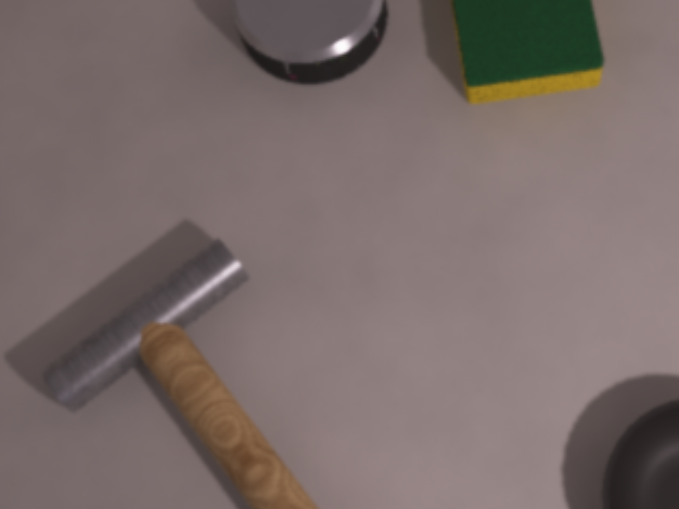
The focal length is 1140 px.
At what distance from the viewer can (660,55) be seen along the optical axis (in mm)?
617

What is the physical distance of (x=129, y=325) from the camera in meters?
0.58

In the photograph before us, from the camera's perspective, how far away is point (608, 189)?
0.60 m

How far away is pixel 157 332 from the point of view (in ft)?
1.89

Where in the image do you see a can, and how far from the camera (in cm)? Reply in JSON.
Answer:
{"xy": [309, 5], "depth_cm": 61.4}

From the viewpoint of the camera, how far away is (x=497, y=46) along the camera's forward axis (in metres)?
0.60

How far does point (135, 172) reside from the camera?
0.64m

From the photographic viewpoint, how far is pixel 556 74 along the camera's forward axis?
0.59 metres
